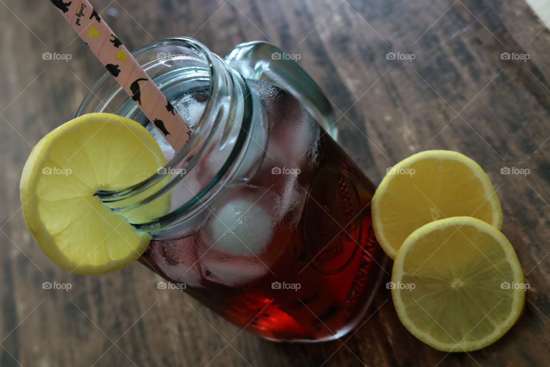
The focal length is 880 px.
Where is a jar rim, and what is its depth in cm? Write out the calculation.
Pixel: (193, 140)
Endpoints: (143, 229), (210, 52)
Apparent size = √((210 − 143)² + (229 − 52)²) = 189 px
True size ≈ 6.6 cm
Depth = focal length × true size / apparent size = 880 × 6.6 / 189 = 30.7 cm
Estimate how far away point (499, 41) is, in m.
0.43
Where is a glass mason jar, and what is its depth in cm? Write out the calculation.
Pixel: (253, 193)
Endpoints: (164, 39), (336, 338)
Apparent size = √((336 − 164)² + (338 − 39)²) = 345 px
True size ≈ 13.2 cm
Depth = focal length × true size / apparent size = 880 × 13.2 / 345 = 33.7 cm
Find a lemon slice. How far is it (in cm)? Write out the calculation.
Pixel: (77, 184)
Endpoints: (71, 270), (106, 113)
Apparent size = √((106 − 71)² + (270 − 113)²) = 161 px
True size ≈ 5.6 cm
Depth = focal length × true size / apparent size = 880 × 5.6 / 161 = 30.6 cm
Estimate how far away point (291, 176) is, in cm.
33.3
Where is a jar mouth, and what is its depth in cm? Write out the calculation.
Pixel: (195, 141)
Endpoints: (145, 229), (205, 47)
Apparent size = √((205 − 145)² + (229 − 47)²) = 192 px
True size ≈ 6.7 cm
Depth = focal length × true size / apparent size = 880 × 6.7 / 192 = 30.7 cm
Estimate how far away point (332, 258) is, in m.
0.35
